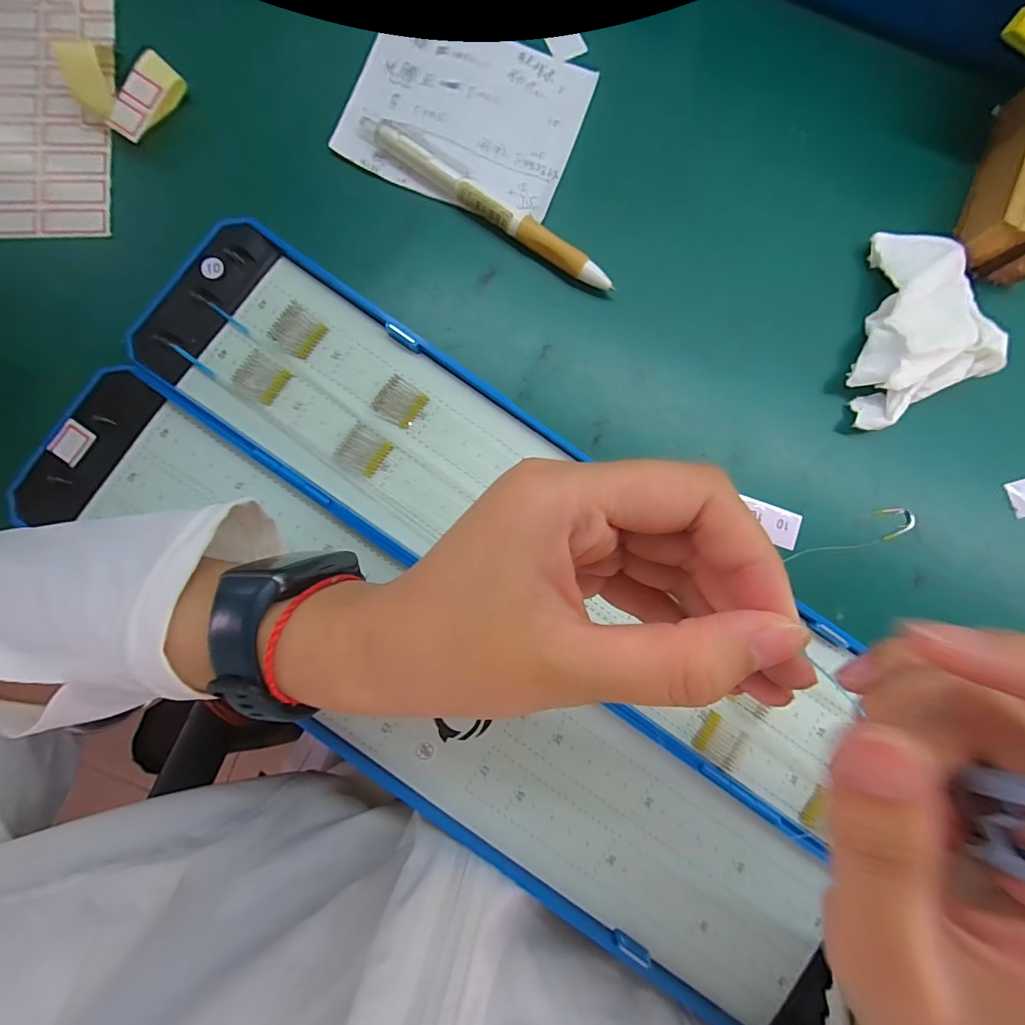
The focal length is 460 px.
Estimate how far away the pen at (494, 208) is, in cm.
22.5
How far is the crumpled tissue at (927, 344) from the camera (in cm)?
22.6
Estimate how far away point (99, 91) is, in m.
0.21
